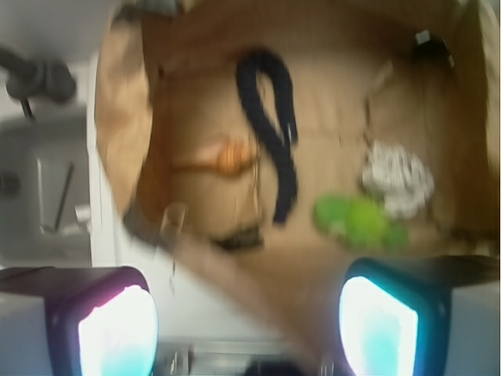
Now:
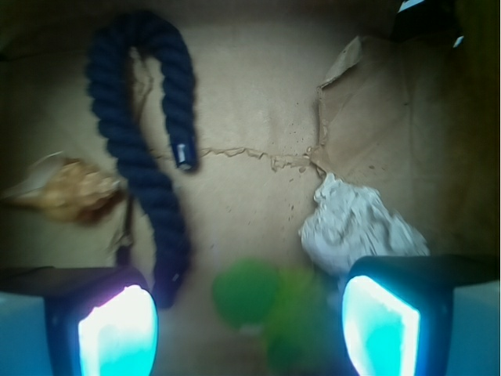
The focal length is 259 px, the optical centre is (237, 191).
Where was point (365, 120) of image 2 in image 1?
[395, 109]
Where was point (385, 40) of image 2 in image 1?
[406, 60]
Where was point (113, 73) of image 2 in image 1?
[252, 89]
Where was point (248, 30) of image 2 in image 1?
[323, 58]
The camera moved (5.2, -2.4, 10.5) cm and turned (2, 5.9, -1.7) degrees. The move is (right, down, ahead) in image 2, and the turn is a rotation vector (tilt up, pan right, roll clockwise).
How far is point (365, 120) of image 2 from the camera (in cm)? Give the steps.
In image 1: (395, 109)
Lens distortion: too large to triangulate
Depth by eye: about 13.4 cm
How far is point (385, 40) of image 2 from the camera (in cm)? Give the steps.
In image 1: (406, 60)
Lens distortion: too large to triangulate
Depth by eye: about 13.1 cm
